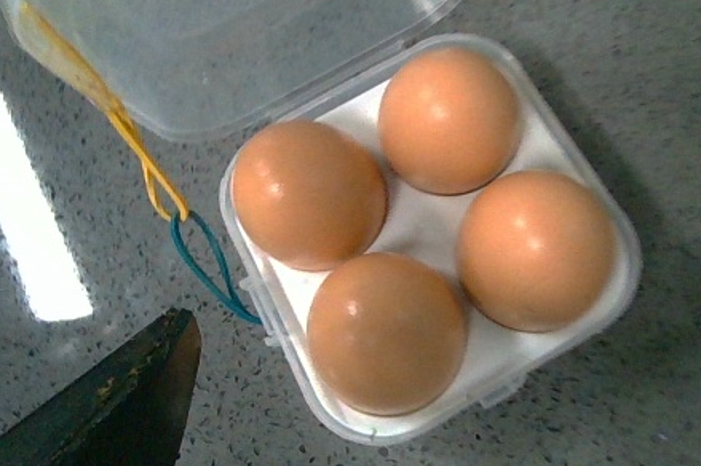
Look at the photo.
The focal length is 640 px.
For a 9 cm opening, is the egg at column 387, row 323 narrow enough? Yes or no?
Yes
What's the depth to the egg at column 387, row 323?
14.9 cm
